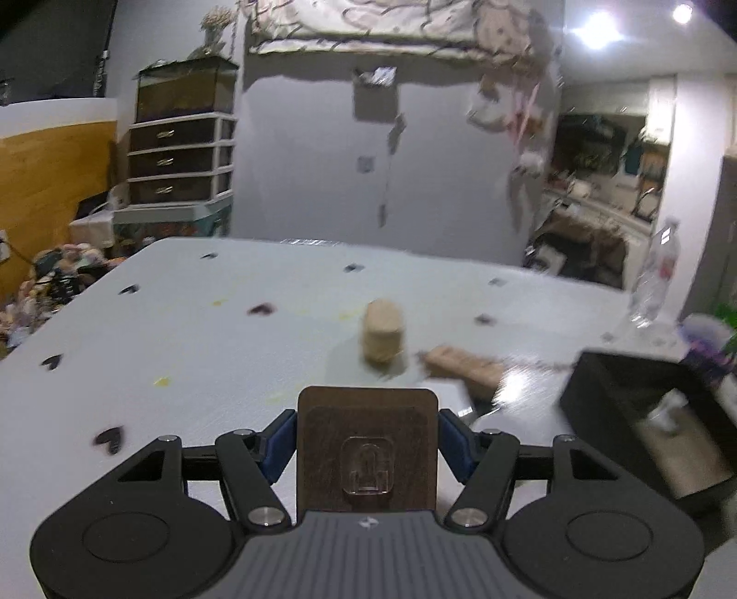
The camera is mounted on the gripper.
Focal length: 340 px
Depth of the counter at (184, 332) from the viewer? Roughly is fine. Use a full sentence.
=> From where the picture was taken, the counter at (184, 332) is about 339 millimeters away.
Find the depth of the beige cylinder at (383, 334). Roughly is fine. Use a full sentence.
=> From the viewpoint of this photo, the beige cylinder at (383, 334) is 318 millimeters away.
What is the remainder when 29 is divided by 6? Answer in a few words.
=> The remainder is 5
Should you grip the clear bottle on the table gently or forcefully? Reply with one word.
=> Gently
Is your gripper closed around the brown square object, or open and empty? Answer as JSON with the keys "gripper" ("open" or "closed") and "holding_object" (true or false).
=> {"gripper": "closed", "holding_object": true}
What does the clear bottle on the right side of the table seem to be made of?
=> It seems to be made of clear plastic.
